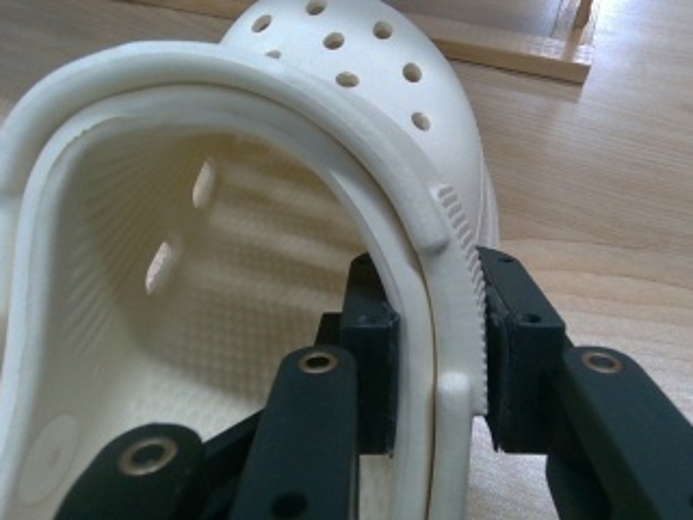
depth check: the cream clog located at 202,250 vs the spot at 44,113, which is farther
The cream clog located at 202,250

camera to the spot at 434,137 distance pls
11.5 centimetres

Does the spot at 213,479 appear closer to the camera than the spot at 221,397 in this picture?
Yep

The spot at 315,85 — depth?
7.6 centimetres

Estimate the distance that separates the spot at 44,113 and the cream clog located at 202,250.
9.1 centimetres

